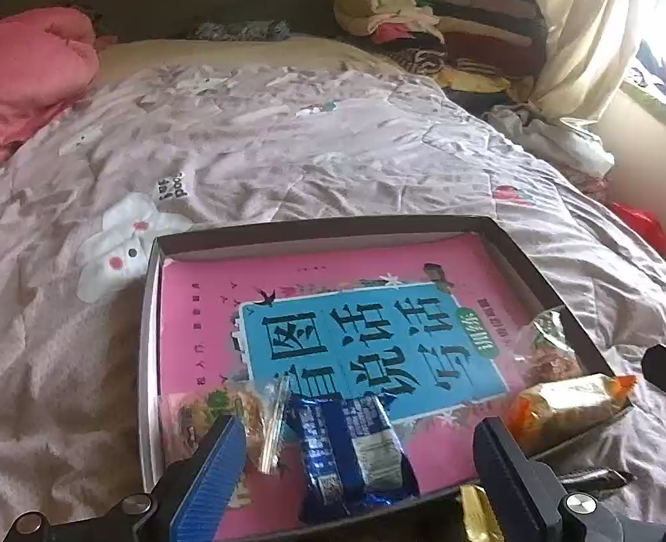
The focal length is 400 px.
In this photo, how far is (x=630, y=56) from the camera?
1.11 metres

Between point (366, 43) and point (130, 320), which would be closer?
point (130, 320)

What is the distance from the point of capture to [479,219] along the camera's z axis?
0.37 meters

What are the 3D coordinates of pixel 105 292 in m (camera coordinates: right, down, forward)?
(-0.170, 0.011, 0.269)

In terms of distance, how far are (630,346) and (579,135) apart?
48.94 inches

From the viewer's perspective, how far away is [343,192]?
448 mm

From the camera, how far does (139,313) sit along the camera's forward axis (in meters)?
0.26

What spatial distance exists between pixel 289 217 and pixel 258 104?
0.38 meters

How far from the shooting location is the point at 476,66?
155.8cm

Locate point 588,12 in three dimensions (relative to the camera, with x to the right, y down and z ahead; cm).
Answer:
(102.3, -113.0, 119.0)

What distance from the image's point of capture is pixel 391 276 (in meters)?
0.33

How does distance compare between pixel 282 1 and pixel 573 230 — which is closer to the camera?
pixel 573 230

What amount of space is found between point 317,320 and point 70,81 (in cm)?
72.8

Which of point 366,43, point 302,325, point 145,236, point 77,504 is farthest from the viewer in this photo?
point 366,43

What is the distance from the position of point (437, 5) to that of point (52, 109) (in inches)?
61.68

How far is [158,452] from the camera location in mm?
186

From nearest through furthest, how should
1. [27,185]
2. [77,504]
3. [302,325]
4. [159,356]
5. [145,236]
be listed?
[77,504] < [159,356] < [302,325] < [145,236] < [27,185]

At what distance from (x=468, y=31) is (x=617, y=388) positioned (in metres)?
1.77

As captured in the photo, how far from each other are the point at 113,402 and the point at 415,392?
0.620 ft

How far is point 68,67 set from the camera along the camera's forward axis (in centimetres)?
57.5

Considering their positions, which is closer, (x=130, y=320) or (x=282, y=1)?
(x=130, y=320)

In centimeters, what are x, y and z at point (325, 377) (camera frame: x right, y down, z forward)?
(-0.5, 6.6, 24.9)

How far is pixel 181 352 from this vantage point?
0.25 metres
